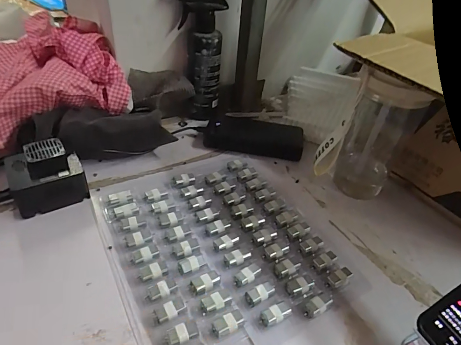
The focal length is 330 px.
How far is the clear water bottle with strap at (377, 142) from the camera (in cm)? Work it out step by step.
Endpoints: (401, 81), (347, 196)
Real span ≈ 16.9 cm
Apparent span = √((401 − 347)² + (196 − 81)²) = 127 px
Depth = focal length × real span ÷ apparent span = 330 × 16.9 ÷ 127 = 43.9 cm
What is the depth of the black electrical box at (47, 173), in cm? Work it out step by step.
Endpoints: (9, 188), (81, 164)
Real span ≈ 9.3 cm
Apparent span = √((81 − 9)² + (188 − 164)²) = 76 px
Depth = focal length × real span ÷ apparent span = 330 × 9.3 ÷ 76 = 40.4 cm
